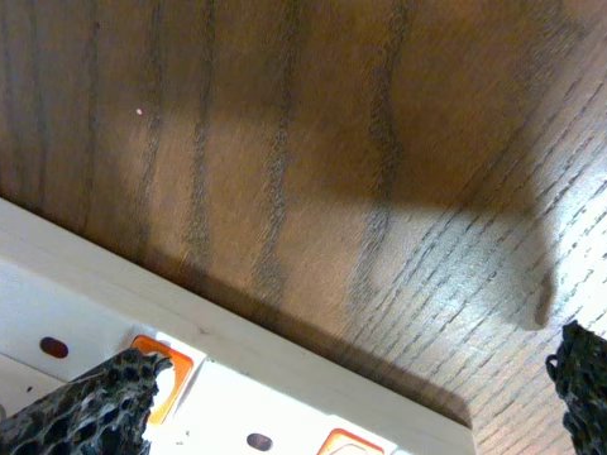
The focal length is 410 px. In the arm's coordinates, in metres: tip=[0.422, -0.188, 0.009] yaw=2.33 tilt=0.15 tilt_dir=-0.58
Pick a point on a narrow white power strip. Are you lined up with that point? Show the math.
Narrow white power strip: at (47, 303)
Where the gripper would land: (347, 324)
Gap right in the image ≈ -0.068 m
Gap up in the image ≈ 0.014 m
Image right, in the arm's axes = (cos(yaw), sin(yaw)) = (cos(2.33), sin(2.33)) = (-0.688, 0.725)
Image up, in the arm's axes = (-sin(yaw), cos(yaw)) = (-0.725, -0.688)
Move = gap right * image right + gap up * image up = -0.068 * (-0.688, 0.725) + 0.014 * (-0.725, -0.688) = (0.037, -0.059) m
Target = tip + move = (0.422, -0.188) + (0.037, -0.059) = (0.459, -0.247) m
Length of the move = sqrt(0.037^2 + (-0.059)^2) = 0.070 m
Lined up (within 0.02 m)? 0.070 >= 0.02, so no
